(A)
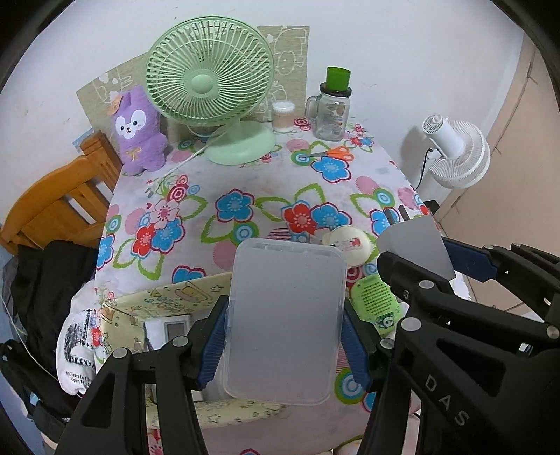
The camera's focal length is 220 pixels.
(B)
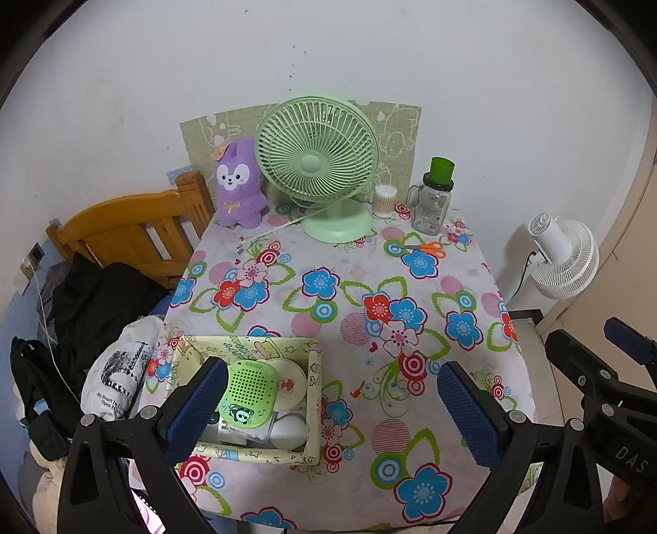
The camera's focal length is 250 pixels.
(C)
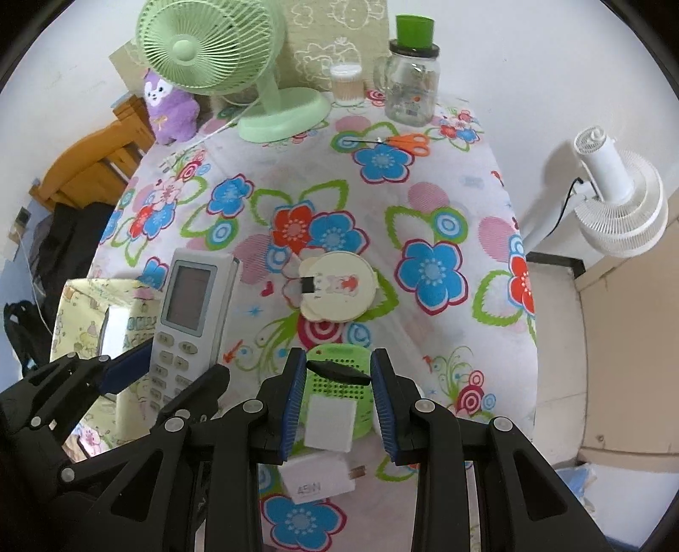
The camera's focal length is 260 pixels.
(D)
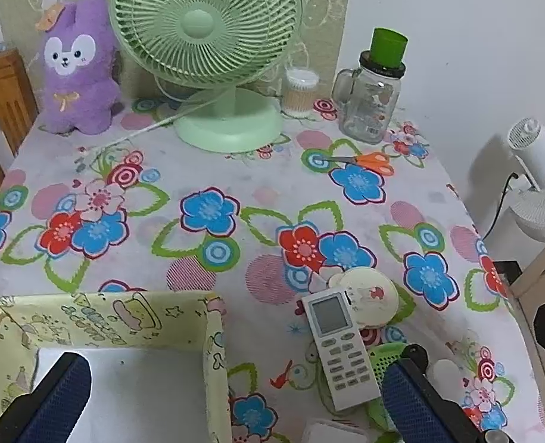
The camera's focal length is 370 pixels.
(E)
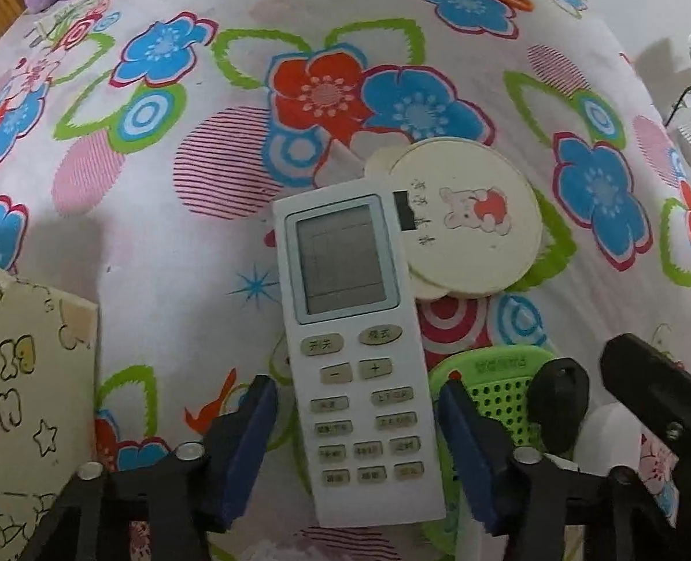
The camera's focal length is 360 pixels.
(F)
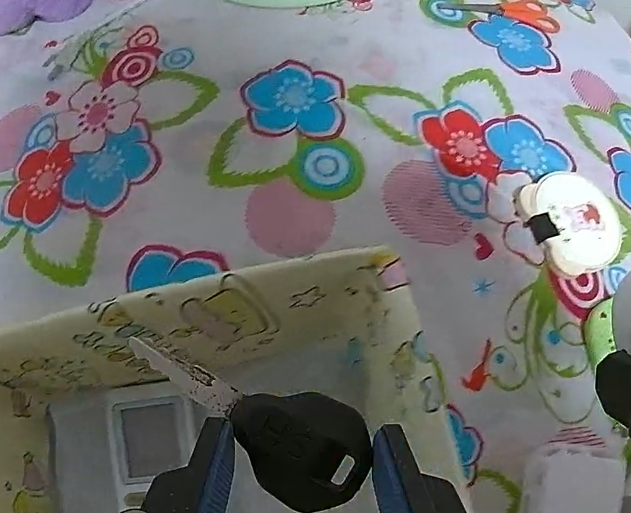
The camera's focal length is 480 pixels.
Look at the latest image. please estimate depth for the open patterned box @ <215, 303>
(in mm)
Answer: Roughly 169 millimeters from the viewpoint.
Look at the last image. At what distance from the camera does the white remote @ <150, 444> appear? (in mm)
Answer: It's about 201 millimeters away.
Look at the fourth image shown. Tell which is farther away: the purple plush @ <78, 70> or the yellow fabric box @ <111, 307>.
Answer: The purple plush is more distant.
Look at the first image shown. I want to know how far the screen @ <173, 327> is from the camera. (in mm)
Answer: It's 250 millimeters away.
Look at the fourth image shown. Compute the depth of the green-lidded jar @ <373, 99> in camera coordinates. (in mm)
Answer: I'd estimate 523 millimeters.
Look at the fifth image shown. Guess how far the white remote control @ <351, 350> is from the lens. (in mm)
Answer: Approximately 110 millimeters.
